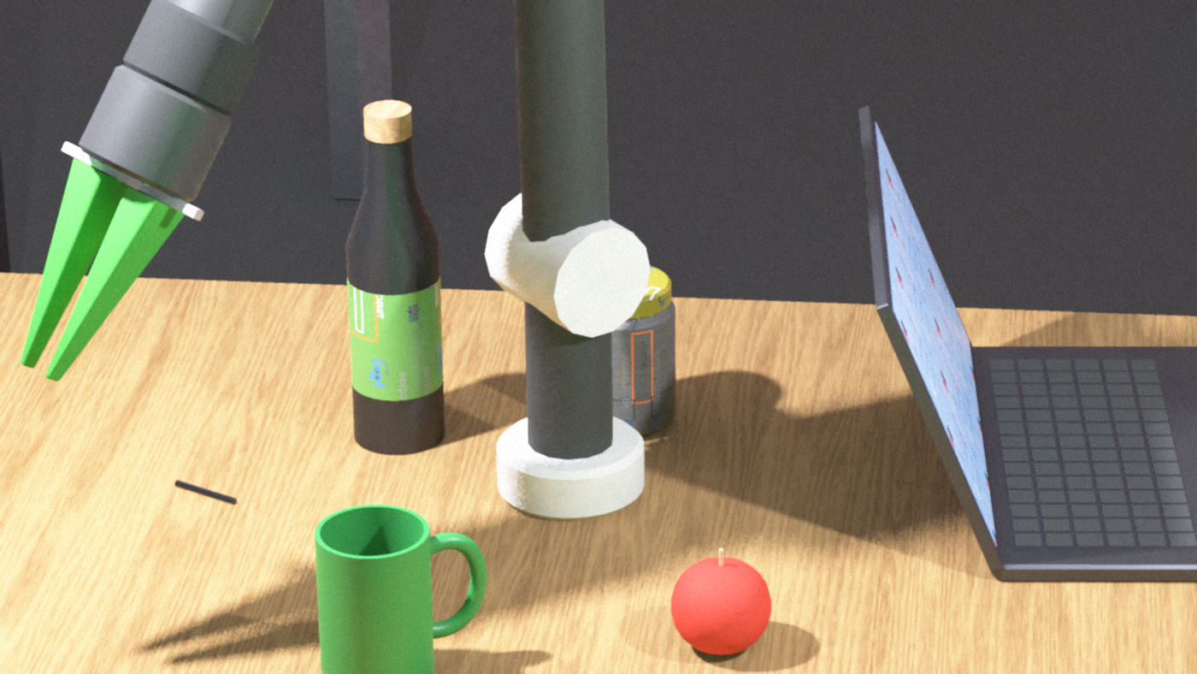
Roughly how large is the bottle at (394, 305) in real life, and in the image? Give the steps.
Actual size ≈ 23.7 cm
Opposite edges: (387, 101), (400, 455)
Size in the image = √((400 − 387)² + (455 − 101)²) = 354 px
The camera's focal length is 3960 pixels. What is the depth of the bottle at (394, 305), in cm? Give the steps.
Distance = focal length × actual size ÷ size in the image = 3960 × 23.7 ÷ 354 = 265.1 cm
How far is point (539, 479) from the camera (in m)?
2.488
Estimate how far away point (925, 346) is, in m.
2.436
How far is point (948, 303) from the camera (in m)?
2.645
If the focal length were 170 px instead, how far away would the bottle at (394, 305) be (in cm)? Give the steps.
Distance = focal length × actual size ÷ size in the image = 170 × 23.7 ÷ 354 = 11.4 cm
